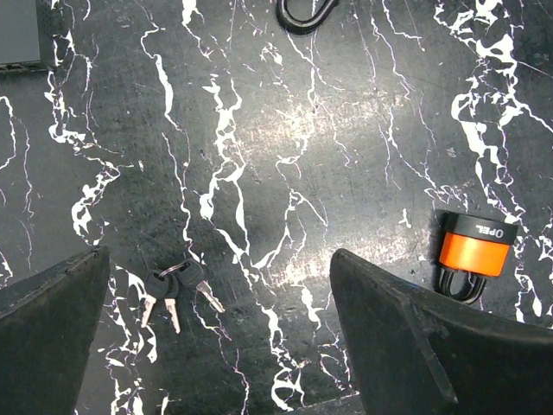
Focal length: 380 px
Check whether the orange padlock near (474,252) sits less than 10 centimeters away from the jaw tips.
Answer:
no
